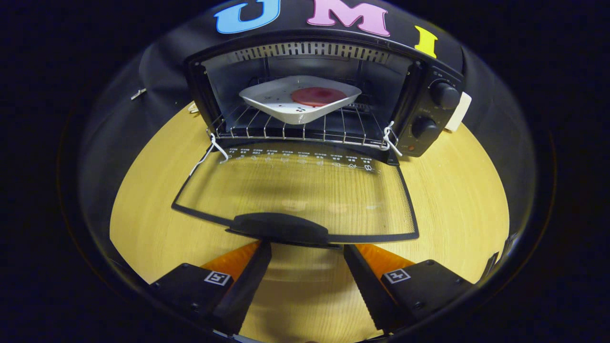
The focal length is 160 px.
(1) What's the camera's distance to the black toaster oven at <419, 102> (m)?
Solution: Around 0.122 m
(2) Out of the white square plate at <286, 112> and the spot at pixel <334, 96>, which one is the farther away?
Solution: The spot at pixel <334, 96>
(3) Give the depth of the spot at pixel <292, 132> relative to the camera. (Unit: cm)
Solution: Around 19.5 cm
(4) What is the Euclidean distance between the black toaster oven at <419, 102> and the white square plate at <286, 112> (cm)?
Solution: Around 15.1 cm
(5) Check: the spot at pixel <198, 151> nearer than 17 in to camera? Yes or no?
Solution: Yes
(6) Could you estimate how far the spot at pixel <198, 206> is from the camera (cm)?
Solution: Around 17.8 cm
